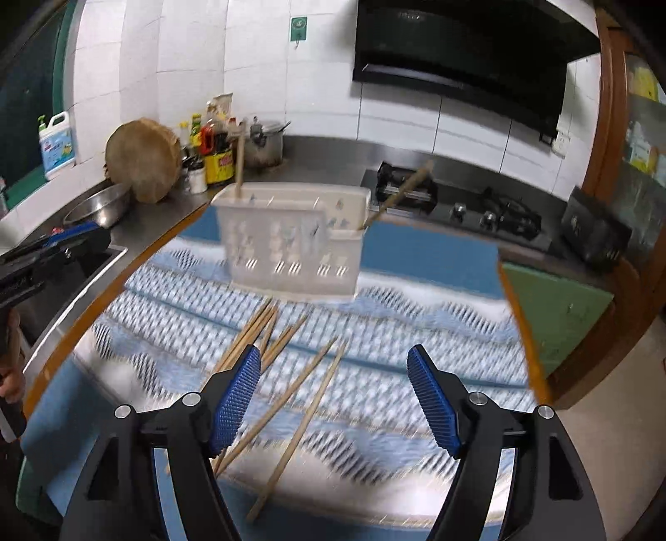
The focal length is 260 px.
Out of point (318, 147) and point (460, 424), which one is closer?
point (460, 424)

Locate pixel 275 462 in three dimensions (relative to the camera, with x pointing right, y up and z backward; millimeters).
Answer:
(-54, -171, -197)

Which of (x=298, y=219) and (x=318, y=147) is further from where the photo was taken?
(x=318, y=147)

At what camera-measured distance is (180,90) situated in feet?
2.09

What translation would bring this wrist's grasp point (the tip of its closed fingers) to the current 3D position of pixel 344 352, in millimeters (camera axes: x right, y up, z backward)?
(14, -46, -170)

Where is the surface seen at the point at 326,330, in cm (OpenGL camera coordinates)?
(-0.6, -6.0, -32.3)

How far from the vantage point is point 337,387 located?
265mm

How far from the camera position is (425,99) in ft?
2.58

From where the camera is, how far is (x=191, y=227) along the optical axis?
1.679 ft

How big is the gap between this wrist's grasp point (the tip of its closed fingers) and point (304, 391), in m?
0.16

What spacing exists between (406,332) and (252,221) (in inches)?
9.45

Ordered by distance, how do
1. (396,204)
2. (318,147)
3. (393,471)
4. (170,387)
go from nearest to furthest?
(393,471)
(170,387)
(396,204)
(318,147)

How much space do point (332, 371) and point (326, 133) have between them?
1.02 m

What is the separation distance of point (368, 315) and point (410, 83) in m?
0.92

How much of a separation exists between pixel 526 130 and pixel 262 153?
3.724 ft

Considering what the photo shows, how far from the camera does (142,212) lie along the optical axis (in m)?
0.64

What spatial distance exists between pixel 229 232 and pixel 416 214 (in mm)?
540

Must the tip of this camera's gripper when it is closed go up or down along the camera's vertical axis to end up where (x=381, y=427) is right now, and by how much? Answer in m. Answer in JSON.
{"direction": "down", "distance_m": 0.111}

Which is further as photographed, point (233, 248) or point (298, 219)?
point (233, 248)

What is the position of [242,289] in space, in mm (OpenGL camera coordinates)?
(-135, -10, -371)

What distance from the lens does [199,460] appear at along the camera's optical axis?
0.156ft

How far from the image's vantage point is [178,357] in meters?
0.27

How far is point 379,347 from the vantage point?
0.30 meters

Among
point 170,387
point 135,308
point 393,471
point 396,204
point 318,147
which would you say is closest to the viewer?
point 393,471

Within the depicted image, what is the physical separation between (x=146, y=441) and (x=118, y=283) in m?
0.48

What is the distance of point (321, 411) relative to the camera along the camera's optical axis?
0.24 m

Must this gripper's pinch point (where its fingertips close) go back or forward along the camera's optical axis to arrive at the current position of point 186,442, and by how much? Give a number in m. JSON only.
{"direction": "back", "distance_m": 0.077}
